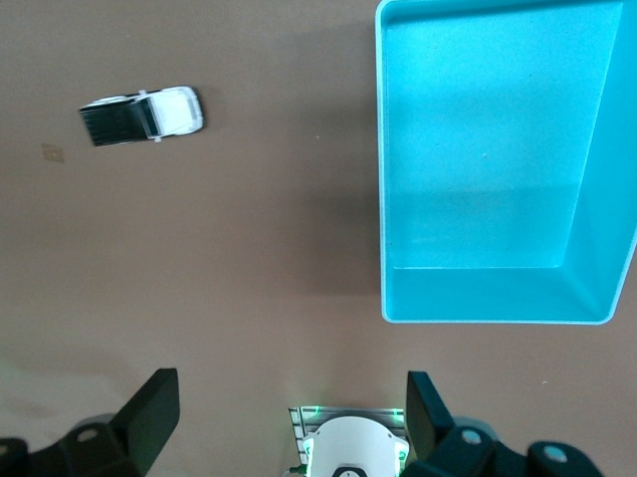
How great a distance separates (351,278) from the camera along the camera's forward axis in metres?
0.540

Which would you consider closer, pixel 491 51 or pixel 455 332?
pixel 491 51

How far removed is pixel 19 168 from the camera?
530 mm

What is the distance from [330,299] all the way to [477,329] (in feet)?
0.706

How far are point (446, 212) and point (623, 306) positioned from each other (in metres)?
0.275

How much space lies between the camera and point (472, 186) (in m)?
0.457

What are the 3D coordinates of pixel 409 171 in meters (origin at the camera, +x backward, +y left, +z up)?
(-0.459, -0.108, 0.080)

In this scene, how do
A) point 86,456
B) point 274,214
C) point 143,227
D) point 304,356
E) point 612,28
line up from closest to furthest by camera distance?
point 86,456 → point 612,28 → point 274,214 → point 143,227 → point 304,356

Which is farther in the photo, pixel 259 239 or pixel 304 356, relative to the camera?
pixel 304 356

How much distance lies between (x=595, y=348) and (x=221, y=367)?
56.9 cm

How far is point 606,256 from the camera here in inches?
15.60

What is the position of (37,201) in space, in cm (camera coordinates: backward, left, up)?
(-55.0, 39.9, 5.3)

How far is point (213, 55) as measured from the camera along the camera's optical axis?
0.430 meters

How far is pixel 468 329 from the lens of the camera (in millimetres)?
553

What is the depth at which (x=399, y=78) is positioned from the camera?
1.360 ft

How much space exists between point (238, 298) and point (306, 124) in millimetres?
279

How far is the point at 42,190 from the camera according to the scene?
0.541 m

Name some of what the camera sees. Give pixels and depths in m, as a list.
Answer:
- toy (144,114): 0.437 m
- bin (481,298): 0.452 m
